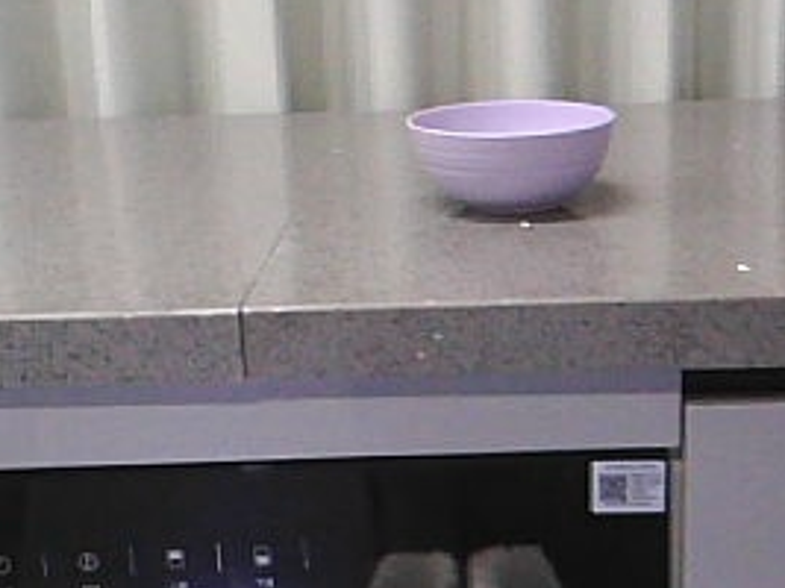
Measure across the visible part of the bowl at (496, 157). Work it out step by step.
Real size ≈ 11.5 cm
Edges: (418, 157), (604, 157)
Size in pixels = 604 − 418 = 186 px
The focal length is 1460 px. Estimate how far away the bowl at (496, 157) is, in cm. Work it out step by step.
Depth = focal length × real size ÷ size in pixels = 1460 × 11.5 ÷ 186 = 90.3 cm
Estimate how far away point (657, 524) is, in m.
0.792
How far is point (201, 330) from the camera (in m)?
0.745
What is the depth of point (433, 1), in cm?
136.0
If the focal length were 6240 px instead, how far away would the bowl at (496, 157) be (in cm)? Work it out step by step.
Depth = focal length × real size ÷ size in pixels = 6240 × 11.5 ÷ 186 = 385.8 cm
